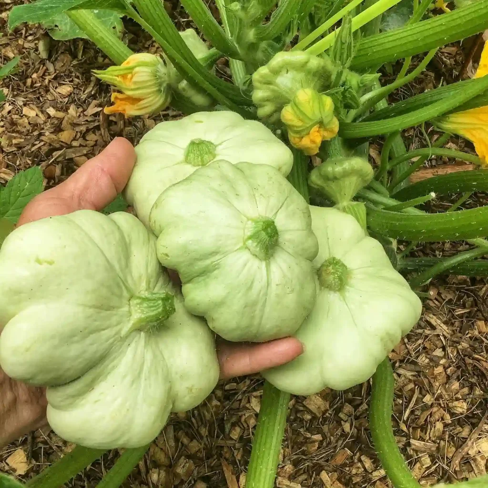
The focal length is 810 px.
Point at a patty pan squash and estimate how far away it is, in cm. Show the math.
Location: (348, 310)
Opposite edges: (329, 386), (364, 232)
Span in pixels = sqrt((364 - 329)^2 + (386 - 232)^2) = 158 px
Physical span ≈ 8.4 cm
Depth = focal length * physical span / span in pixels = 810 * 8.4 / 158 = 43.1 cm
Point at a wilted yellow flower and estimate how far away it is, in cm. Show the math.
Location: (138, 85)
Opposite edges: (112, 95), (167, 80)
Span in pixels = sqrt((167 - 112)^2 + (95 - 80)^2) = 57 px
Physical span ≈ 3.4 cm
Depth = focal length * physical span / span in pixels = 810 * 3.4 / 57 = 48.3 cm
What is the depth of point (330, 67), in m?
0.44
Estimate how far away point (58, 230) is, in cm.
37.5
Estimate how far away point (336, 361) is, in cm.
42.1
